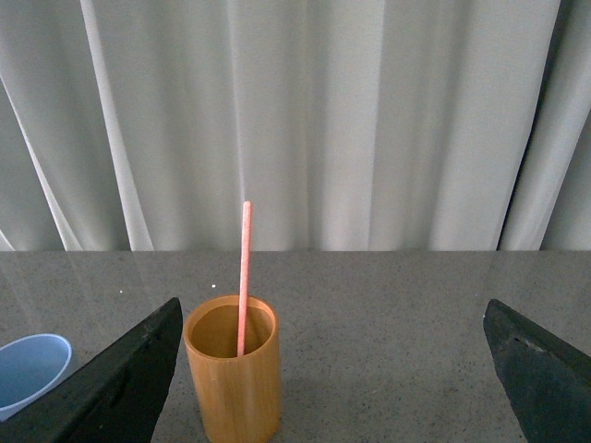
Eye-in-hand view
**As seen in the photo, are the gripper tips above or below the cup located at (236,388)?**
The gripper tips appear above the cup located at (236,388) in the photo.

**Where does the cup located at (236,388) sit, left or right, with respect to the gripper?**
The answer is left.

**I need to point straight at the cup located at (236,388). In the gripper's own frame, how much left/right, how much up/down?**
Move 0.057 meters to the left and 0.195 meters down.

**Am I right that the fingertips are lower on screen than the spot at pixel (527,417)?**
No.

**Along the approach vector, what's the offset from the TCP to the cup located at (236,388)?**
0.117 meters ahead.

